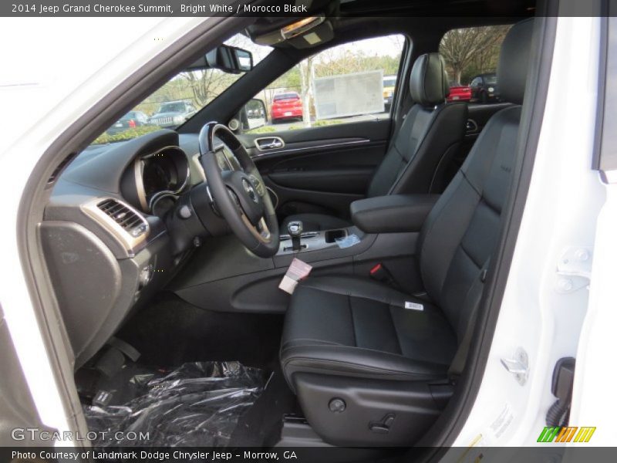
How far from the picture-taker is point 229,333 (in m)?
1.89

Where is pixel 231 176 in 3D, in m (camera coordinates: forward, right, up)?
(1.41, -0.24, 0.17)

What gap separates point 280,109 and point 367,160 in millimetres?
672

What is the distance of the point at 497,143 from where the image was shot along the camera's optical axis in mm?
1436

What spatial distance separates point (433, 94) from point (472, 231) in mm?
1104

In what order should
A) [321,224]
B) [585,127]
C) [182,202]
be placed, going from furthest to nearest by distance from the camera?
[321,224] → [182,202] → [585,127]

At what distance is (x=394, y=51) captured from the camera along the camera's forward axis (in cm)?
280

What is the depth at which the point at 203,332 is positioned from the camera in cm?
188

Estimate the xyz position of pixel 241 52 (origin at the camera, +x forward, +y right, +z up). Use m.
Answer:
(2.50, -0.37, 0.99)

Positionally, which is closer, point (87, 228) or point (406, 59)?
point (87, 228)

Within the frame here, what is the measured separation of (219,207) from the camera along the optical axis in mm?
1283

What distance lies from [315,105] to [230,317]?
1522mm

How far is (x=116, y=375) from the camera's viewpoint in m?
1.64

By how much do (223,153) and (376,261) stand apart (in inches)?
29.0

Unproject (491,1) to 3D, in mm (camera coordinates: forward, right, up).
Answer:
(2607, 1063, 1332)

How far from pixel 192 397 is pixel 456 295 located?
102 cm

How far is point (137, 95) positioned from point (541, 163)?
74 cm

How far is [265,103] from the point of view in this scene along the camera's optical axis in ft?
9.14

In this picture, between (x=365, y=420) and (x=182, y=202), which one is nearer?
(x=365, y=420)

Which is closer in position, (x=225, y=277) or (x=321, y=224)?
(x=225, y=277)

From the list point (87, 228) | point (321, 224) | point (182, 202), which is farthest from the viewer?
point (321, 224)

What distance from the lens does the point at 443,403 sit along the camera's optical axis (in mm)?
1155

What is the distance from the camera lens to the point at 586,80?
707 mm
